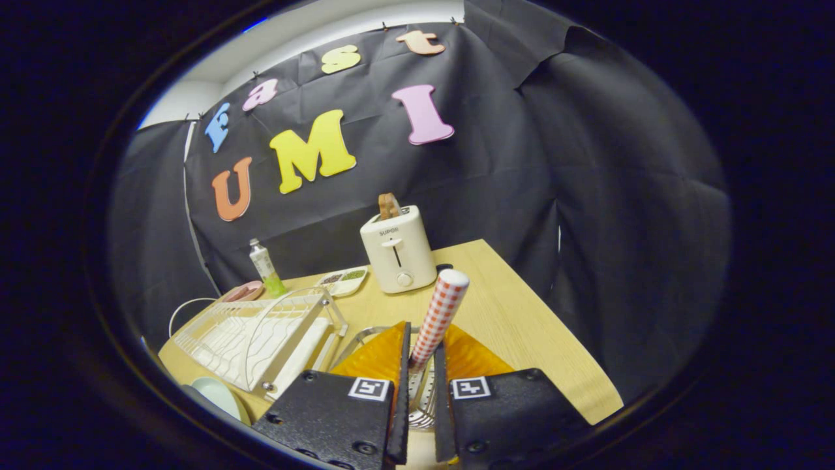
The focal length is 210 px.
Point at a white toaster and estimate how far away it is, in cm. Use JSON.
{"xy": [395, 242], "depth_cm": 37.2}
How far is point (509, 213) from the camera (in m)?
0.720
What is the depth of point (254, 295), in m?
0.514
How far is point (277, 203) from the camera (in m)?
0.678
